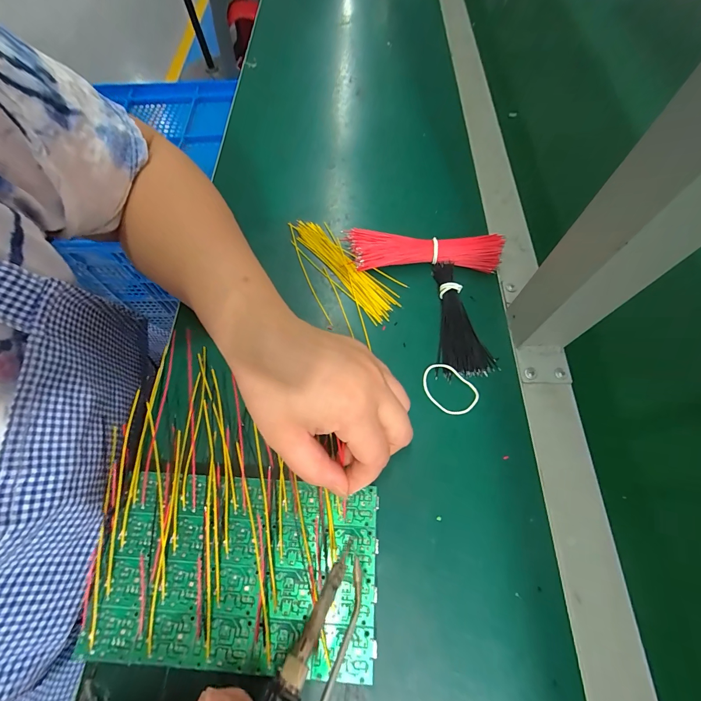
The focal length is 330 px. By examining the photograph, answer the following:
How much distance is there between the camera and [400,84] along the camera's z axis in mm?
867

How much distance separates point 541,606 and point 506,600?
0.02m

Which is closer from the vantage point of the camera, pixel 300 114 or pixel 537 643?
pixel 537 643

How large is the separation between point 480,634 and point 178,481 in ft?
0.72

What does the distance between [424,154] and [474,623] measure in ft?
3.46

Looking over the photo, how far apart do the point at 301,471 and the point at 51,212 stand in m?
0.23

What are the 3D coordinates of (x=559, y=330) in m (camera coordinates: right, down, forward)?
(0.159, -0.015, 0.249)

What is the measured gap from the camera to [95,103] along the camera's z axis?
0.22 meters

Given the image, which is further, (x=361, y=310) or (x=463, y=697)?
(x=361, y=310)

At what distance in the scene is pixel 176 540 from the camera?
213 mm

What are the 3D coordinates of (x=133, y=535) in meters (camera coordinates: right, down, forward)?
(-0.143, 0.122, 0.215)

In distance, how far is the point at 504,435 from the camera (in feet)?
0.81

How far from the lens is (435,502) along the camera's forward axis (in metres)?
0.23

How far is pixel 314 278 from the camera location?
0.31m

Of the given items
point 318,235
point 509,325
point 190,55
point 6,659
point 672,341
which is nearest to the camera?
point 6,659

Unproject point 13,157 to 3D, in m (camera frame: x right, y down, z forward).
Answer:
(-0.189, -0.108, 0.183)

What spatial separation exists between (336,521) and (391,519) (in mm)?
42

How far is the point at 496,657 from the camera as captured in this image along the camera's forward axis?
196 millimetres

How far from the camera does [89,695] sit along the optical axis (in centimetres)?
19.2

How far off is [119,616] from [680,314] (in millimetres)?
730

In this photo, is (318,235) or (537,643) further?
(318,235)

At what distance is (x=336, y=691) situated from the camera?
0.626 feet

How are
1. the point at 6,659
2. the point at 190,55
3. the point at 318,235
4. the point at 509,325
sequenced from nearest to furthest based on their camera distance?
the point at 6,659, the point at 509,325, the point at 318,235, the point at 190,55
